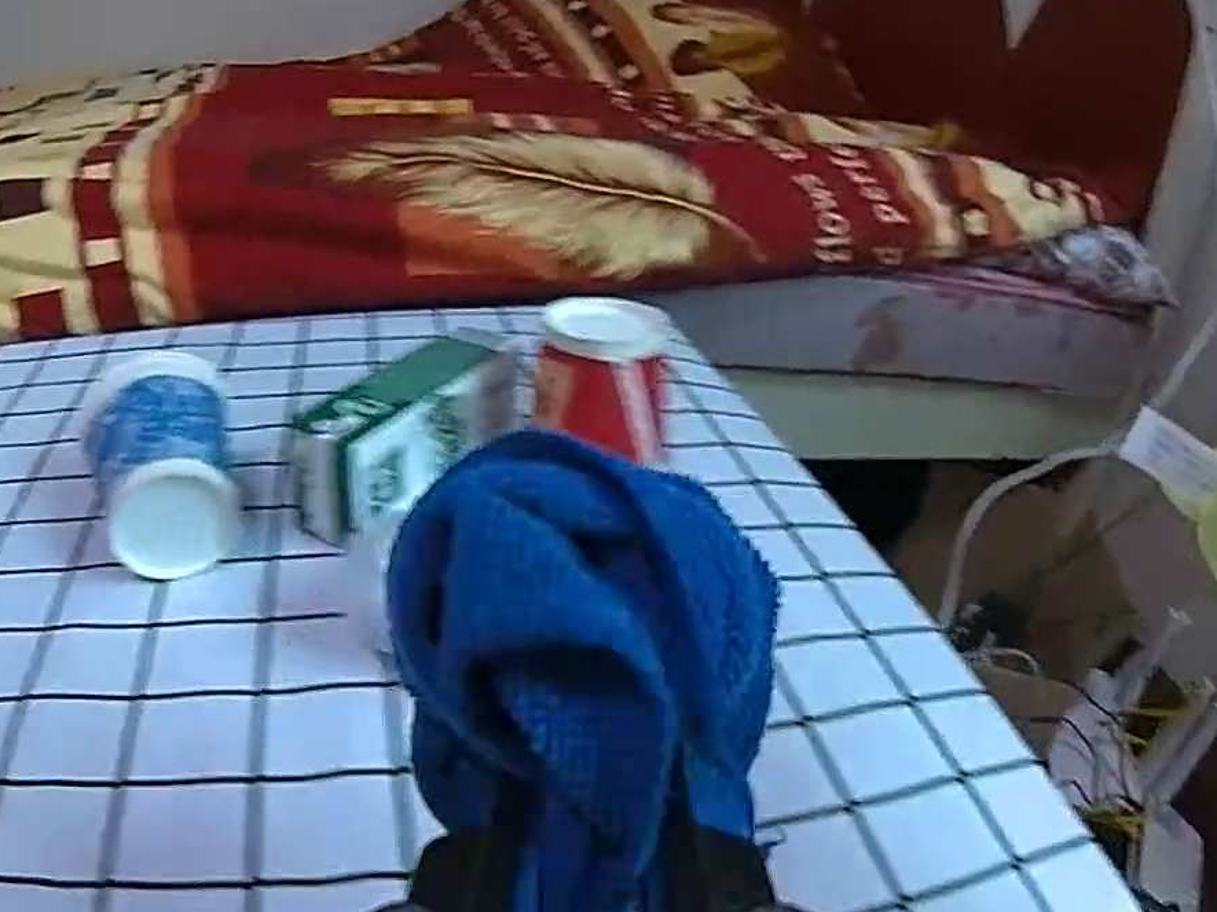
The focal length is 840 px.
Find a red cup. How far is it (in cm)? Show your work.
Pixel: (600, 369)
Edges: (537, 376), (665, 383)
Size in the image = √((665 - 537)² + (383 - 376)²) = 128 px
Real size ≈ 5.5 cm
Distance = focal length · real size / size in the image = 840 · 5.5 / 128 = 36.1 cm
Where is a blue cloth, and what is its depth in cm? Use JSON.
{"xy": [585, 611], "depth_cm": 9.0}
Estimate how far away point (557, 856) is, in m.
0.097
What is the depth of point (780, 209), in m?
0.656
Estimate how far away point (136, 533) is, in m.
0.291
